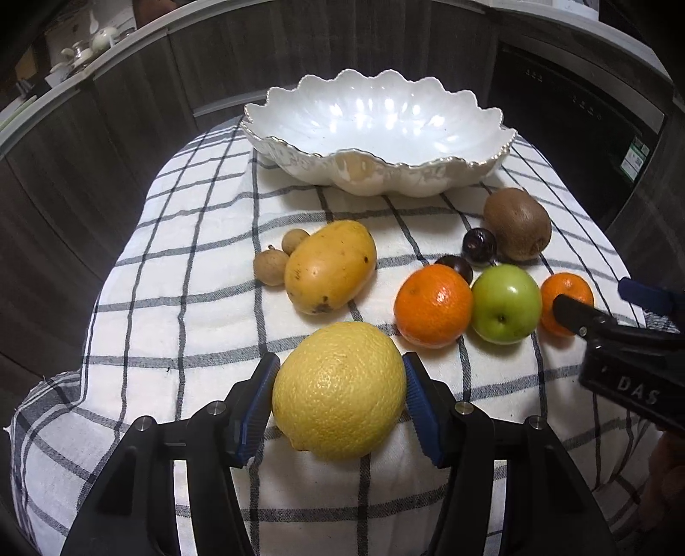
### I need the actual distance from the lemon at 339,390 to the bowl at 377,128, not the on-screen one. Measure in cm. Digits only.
32.2

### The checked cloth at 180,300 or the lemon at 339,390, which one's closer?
lemon

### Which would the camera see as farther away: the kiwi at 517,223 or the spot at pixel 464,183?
spot at pixel 464,183

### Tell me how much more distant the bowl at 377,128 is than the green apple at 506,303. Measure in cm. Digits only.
17.0

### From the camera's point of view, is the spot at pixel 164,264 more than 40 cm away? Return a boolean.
False

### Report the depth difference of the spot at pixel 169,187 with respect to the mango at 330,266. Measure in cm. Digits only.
12.1

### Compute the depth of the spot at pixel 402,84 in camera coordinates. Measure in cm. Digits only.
28.5

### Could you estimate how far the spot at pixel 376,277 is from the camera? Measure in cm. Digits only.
18.0

